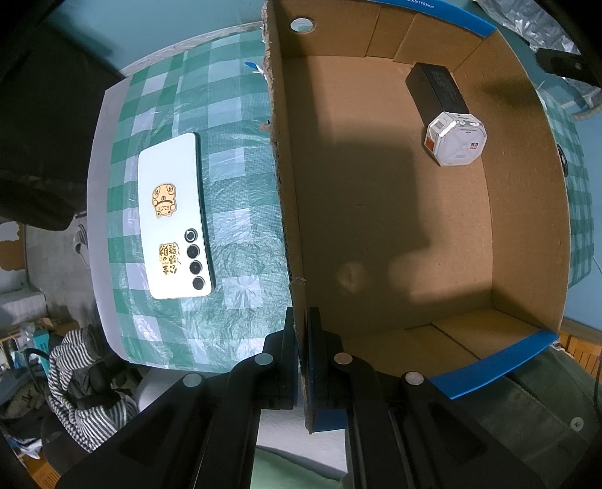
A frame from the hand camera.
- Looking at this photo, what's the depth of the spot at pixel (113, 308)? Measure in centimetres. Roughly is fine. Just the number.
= 21
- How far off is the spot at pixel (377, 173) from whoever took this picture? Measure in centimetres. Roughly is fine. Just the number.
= 19
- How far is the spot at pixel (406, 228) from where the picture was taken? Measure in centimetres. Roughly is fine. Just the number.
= 20
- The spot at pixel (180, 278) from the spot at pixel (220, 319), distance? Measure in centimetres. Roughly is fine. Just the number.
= 6
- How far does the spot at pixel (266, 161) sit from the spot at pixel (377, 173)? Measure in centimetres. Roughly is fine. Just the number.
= 10
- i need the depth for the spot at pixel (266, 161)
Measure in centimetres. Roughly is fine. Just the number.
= 20
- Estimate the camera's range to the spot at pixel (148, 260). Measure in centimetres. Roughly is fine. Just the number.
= 20
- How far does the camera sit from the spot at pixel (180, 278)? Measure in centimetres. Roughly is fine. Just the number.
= 20
